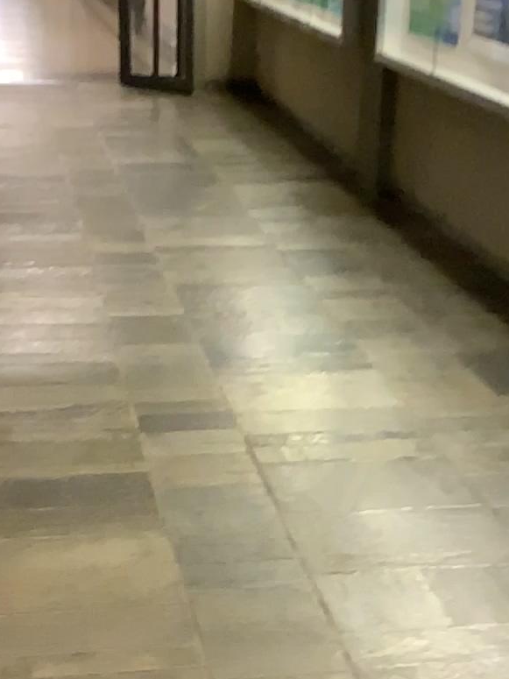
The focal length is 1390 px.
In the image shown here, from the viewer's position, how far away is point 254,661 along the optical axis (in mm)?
2932

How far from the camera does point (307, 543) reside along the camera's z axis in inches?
137

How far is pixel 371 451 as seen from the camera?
404 cm

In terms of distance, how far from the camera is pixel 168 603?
10.4ft

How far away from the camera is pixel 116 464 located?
12.8 feet

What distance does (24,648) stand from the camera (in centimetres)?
295
